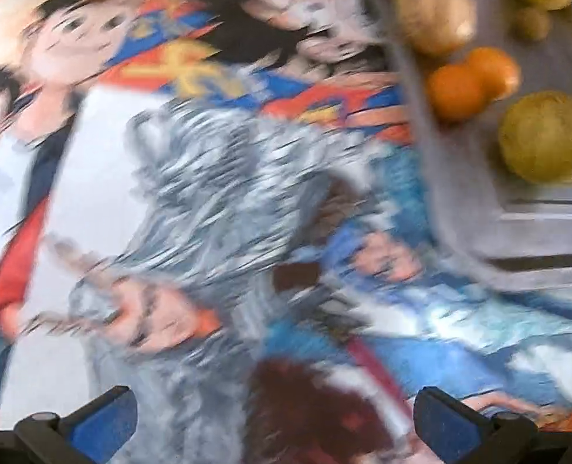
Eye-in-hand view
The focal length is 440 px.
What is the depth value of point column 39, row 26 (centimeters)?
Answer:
about 22.6 cm
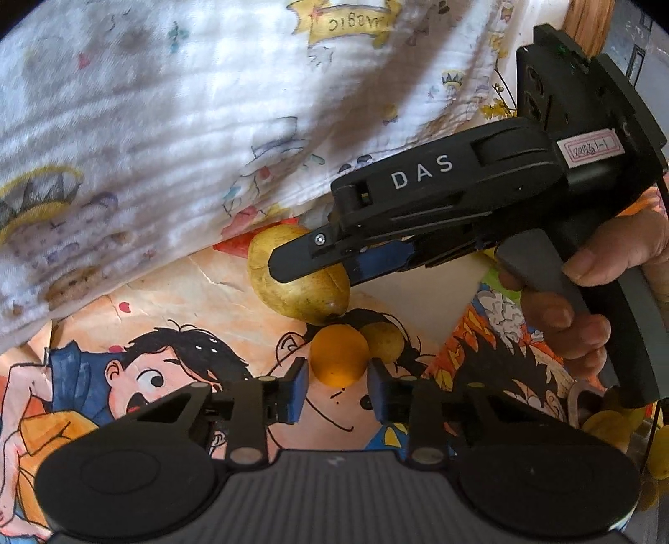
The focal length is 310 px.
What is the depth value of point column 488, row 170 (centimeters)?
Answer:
about 7.9 cm
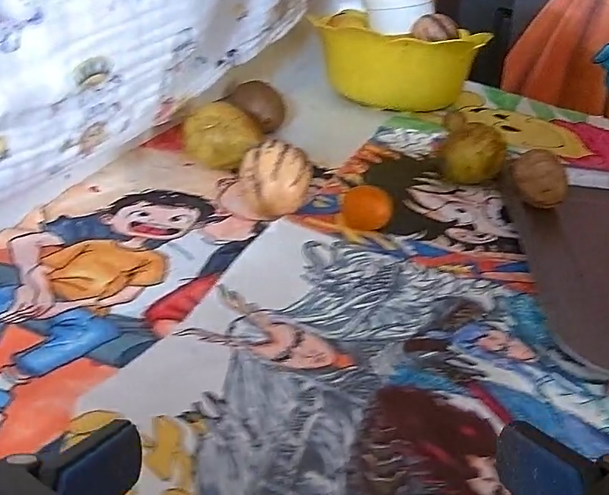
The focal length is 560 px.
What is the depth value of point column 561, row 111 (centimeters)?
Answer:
about 70.1 cm
